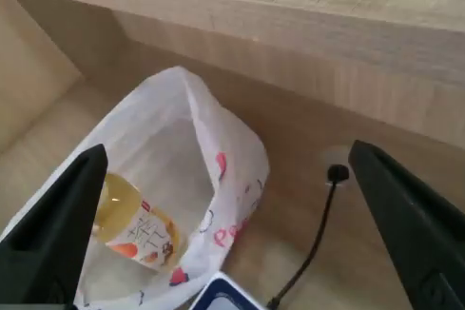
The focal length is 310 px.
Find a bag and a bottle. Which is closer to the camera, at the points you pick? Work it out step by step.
Bag: at (185, 151), depth: about 43.5 cm
Bottle: at (134, 227), depth: about 29.8 cm
Comparison: 29.8 < 43.5
Answer: bottle
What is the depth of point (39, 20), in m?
0.59
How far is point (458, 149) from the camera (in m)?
0.33
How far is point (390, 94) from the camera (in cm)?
33.5
